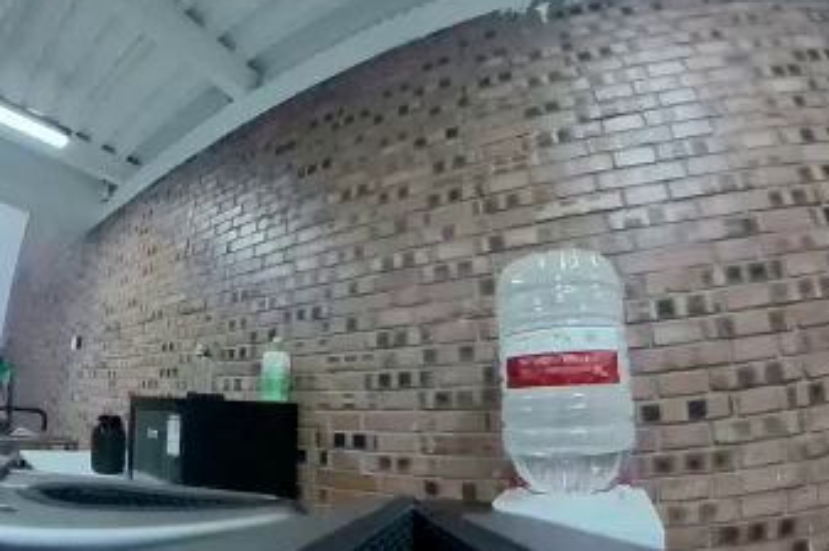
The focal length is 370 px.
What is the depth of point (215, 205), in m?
1.654
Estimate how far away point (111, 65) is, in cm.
157.9
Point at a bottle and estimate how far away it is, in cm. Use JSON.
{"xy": [562, 370], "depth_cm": 57.6}
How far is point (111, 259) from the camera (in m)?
2.202
